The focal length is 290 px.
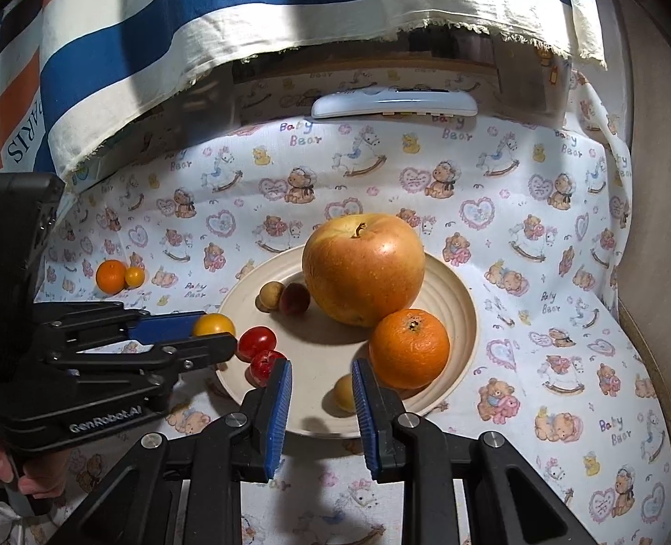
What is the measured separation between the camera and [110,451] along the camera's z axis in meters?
0.13

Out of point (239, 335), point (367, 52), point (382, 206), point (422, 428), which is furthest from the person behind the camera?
point (367, 52)

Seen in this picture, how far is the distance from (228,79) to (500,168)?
289 mm

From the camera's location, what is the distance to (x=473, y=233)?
26.0cm

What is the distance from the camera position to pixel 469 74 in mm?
270

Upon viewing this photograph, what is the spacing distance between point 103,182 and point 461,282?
0.43m

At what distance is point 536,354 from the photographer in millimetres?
191

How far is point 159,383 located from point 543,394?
24.1 cm

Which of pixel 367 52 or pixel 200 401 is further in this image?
pixel 367 52

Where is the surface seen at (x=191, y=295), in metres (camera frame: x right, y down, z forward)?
(-0.157, 0.023, 0.283)

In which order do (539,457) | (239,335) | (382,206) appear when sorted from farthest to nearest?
1. (382,206)
2. (239,335)
3. (539,457)

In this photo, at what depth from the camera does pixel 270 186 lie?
0.855ft

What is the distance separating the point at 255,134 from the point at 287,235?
0.11m

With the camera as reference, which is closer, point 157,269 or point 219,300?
point 219,300

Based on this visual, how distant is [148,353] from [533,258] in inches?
12.57

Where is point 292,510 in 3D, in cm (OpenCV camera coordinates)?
(-2.2, 12.9, 11.4)

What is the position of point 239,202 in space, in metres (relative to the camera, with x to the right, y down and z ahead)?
(-0.097, -0.073, 0.273)

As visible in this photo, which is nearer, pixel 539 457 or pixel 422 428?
pixel 422 428

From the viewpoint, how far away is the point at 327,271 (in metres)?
0.18

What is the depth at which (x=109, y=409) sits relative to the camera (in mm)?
72

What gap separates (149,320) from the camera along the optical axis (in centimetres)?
15.2

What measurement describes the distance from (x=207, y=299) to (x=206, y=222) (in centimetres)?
8.6

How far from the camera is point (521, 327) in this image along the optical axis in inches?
9.04
